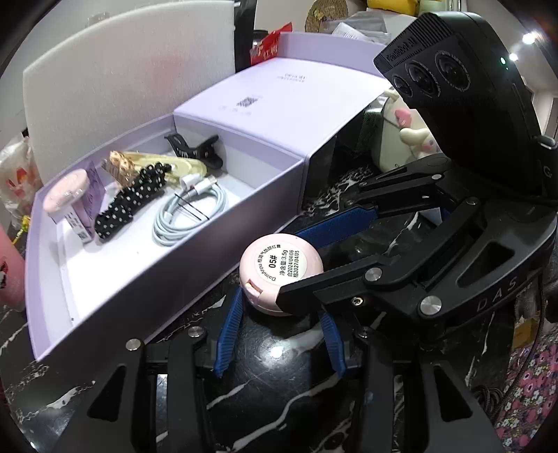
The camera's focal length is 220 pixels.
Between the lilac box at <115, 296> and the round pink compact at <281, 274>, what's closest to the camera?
The lilac box
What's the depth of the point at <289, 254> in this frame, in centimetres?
12.0cm
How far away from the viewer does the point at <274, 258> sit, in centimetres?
11.9cm
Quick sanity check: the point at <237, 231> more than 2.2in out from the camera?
Yes
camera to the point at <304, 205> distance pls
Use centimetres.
20.0cm
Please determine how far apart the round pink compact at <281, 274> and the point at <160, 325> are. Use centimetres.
8.4cm
